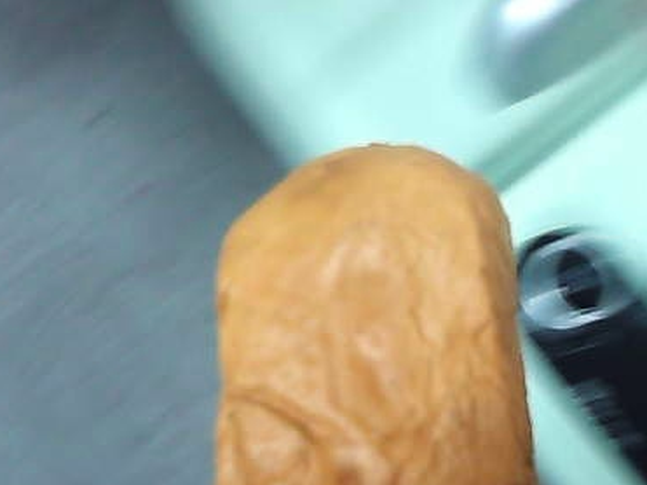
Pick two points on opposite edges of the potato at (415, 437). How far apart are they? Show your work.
Physical span ~ 4.6 cm
Endpoints: (217, 459), (529, 425)
Apparent span = sqrt((529 - 217)**2 + (459 - 425)**2) = 314 px
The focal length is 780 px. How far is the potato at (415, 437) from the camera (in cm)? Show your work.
Distance = focal length * physical span / apparent span = 780 * 4.6 / 314 = 11.4 cm
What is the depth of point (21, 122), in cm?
37.5
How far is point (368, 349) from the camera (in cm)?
11.4
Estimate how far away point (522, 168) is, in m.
0.299
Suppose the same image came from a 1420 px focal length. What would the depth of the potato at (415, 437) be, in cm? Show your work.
Distance = focal length * physical span / apparent span = 1420 * 4.6 / 314 = 20.8 cm
